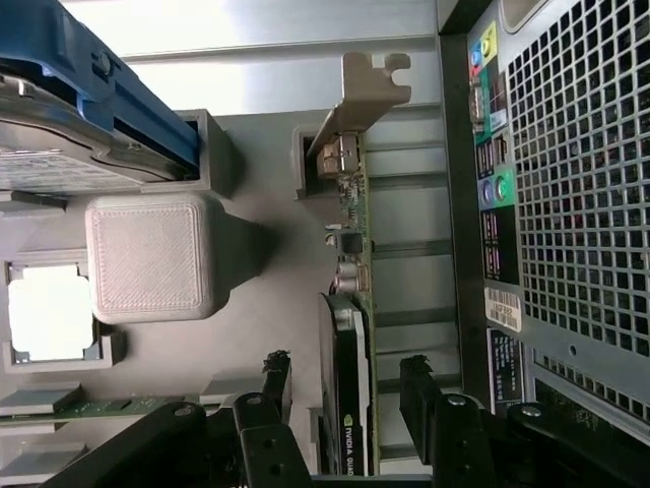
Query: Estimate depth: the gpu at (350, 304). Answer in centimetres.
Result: 15.8
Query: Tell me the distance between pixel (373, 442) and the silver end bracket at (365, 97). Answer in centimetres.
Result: 12.5
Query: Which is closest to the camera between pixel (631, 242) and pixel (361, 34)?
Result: pixel (631, 242)
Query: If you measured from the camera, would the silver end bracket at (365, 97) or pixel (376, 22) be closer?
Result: silver end bracket at (365, 97)
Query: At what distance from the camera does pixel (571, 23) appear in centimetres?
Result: 13.2
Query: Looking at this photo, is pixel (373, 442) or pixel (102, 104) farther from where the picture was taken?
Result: pixel (373, 442)
